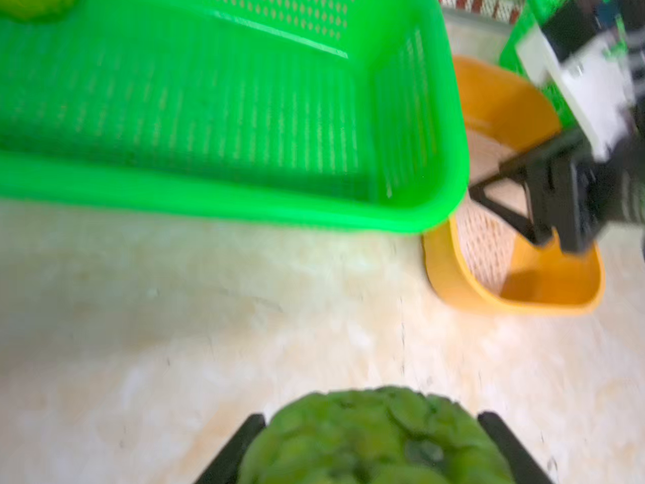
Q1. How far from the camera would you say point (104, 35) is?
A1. 29.9 centimetres.

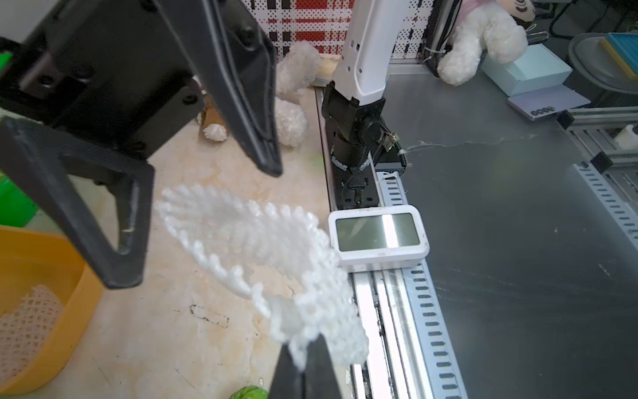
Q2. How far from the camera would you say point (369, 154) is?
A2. 55.7 centimetres.

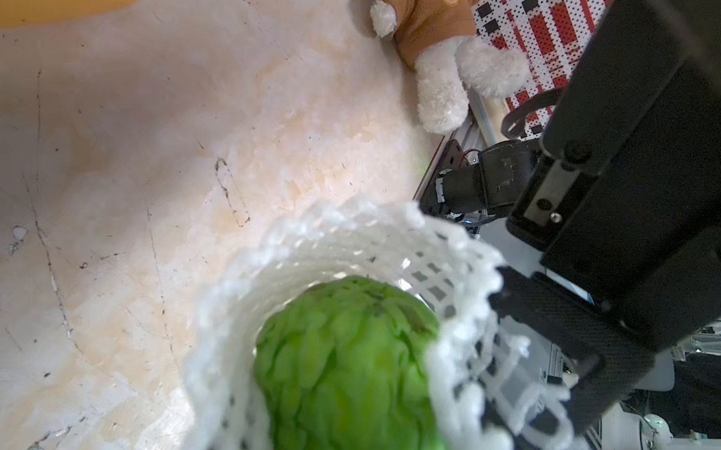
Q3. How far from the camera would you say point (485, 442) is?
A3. 6.4 centimetres.

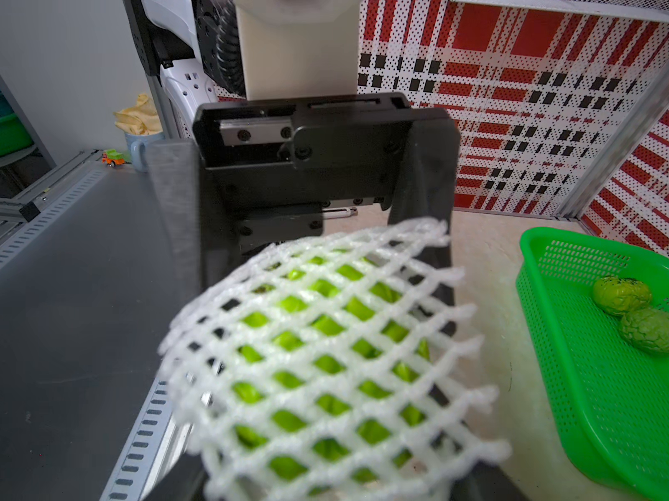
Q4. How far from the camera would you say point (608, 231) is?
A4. 70.0 centimetres.

